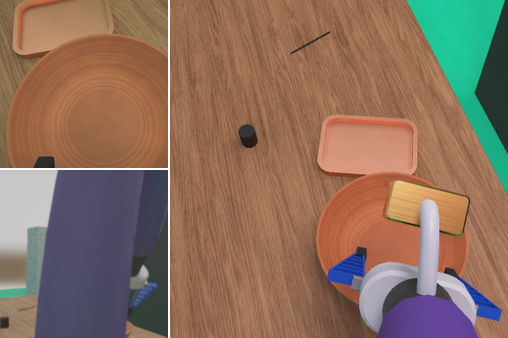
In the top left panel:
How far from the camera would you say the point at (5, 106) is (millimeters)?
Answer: 253
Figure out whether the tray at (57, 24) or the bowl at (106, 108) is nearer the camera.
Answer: bowl
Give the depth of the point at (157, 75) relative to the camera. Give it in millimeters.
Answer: 210
